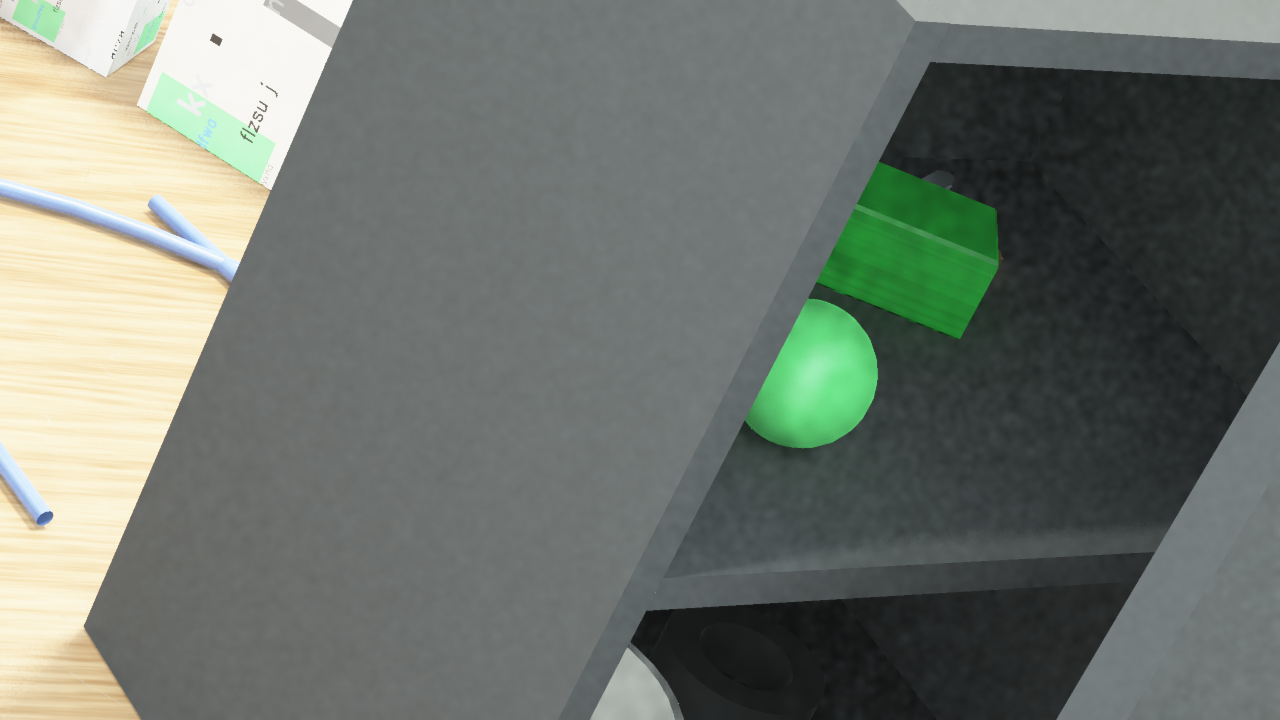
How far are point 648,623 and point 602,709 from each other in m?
0.08

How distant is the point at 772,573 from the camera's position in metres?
1.05

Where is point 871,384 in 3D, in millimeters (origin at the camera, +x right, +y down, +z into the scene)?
(61, 6, 1092)

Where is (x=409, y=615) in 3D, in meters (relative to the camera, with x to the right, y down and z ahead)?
(-0.061, 0.068, 1.095)

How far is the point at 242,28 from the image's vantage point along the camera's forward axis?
1.45m

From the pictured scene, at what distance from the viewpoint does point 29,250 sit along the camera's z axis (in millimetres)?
1378

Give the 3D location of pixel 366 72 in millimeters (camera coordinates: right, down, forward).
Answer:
(-73, -77, 1108)

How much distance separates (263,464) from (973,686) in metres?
0.29

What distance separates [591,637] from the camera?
1035 mm

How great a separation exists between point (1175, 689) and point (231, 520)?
1.016 feet

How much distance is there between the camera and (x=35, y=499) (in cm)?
125.4

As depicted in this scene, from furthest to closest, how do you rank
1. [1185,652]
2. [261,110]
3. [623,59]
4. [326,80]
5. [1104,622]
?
[261,110] → [1104,622] → [326,80] → [623,59] → [1185,652]

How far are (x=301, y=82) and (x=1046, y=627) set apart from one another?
33.9 cm

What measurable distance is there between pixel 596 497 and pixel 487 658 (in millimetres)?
63

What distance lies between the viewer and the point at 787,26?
38.39 inches

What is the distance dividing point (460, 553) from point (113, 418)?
0.892 feet

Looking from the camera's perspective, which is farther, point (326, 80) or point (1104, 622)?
point (1104, 622)

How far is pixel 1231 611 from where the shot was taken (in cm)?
96.4

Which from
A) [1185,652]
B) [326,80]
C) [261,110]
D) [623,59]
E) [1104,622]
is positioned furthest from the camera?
[261,110]

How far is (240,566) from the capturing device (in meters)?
1.16

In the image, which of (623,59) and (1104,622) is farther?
(1104,622)

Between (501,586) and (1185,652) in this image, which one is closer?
(1185,652)

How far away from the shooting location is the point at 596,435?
1032 mm
